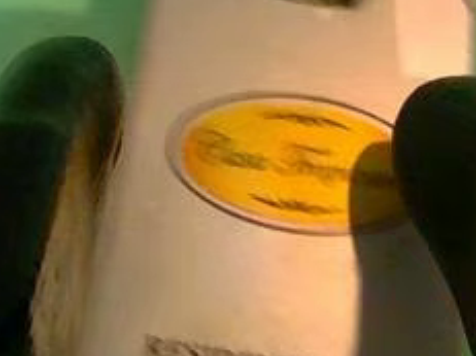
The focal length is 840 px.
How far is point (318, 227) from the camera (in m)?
0.101
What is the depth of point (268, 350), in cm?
9.3
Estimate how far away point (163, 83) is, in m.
0.107
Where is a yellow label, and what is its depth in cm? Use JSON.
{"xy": [295, 163], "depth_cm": 10.4}
